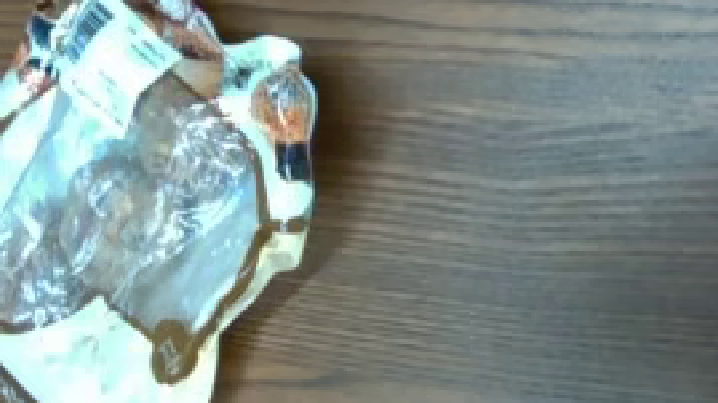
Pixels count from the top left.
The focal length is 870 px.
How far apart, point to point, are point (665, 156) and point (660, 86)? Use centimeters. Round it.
2
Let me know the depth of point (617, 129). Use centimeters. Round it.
27
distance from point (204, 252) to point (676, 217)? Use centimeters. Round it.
15
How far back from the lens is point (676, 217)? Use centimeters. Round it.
27
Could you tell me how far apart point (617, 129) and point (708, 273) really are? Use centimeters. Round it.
5
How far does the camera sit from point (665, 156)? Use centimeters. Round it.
27
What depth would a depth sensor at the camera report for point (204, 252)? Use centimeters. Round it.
29
